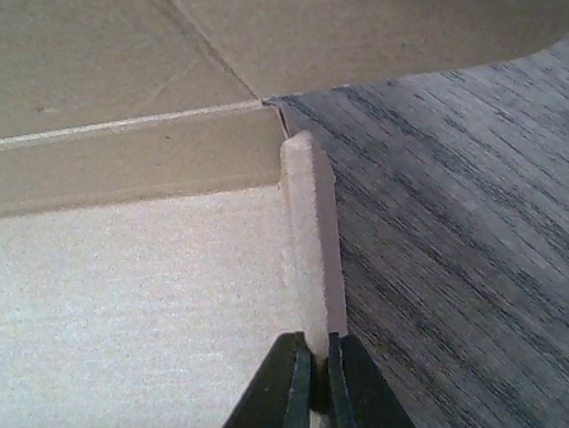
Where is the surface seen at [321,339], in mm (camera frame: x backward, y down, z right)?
(-87, 22, 6)

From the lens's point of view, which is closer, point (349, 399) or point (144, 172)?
point (349, 399)

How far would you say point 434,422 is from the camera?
12.6cm

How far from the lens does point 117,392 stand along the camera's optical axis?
0.466 ft

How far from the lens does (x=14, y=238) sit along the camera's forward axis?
0.496 feet

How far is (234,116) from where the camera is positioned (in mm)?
96

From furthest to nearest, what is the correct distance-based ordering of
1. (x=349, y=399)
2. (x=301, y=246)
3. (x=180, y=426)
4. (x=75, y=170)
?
1. (x=180, y=426)
2. (x=75, y=170)
3. (x=301, y=246)
4. (x=349, y=399)

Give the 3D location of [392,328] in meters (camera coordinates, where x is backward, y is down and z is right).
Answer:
(-0.131, 0.030, 0.029)

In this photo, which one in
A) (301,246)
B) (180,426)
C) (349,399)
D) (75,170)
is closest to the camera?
(349,399)

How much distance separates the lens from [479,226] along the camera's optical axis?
0.416 feet

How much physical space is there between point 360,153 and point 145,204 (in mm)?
62

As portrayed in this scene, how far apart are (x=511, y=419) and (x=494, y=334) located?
2.0cm

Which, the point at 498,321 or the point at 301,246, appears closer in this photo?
the point at 301,246

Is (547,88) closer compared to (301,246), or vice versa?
(301,246)

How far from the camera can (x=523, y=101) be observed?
0.415ft

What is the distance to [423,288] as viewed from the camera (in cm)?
13.0

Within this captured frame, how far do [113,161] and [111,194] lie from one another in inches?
0.97

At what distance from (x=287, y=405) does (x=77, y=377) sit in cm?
9.7

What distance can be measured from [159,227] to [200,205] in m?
0.01

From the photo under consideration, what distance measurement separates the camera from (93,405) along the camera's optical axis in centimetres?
14.3

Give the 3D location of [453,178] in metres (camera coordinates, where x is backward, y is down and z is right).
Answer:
(-0.130, -0.009, 0.045)

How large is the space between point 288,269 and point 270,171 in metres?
0.03

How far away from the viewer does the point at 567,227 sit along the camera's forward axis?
121 mm
